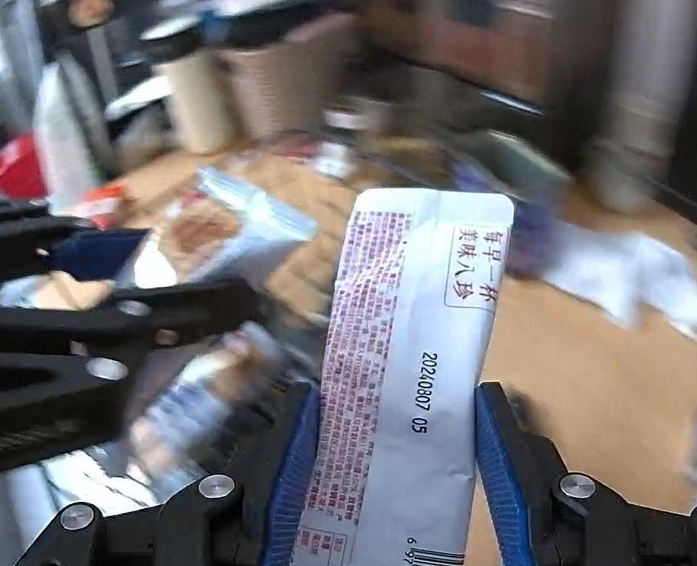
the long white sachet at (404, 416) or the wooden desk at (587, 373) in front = the long white sachet
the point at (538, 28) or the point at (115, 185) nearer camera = the point at (538, 28)
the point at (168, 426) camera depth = 29 centimetres
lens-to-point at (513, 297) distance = 37 centimetres
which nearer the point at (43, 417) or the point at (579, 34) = the point at (43, 417)
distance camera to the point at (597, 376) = 30 centimetres
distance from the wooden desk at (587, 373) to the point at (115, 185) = 61 centimetres
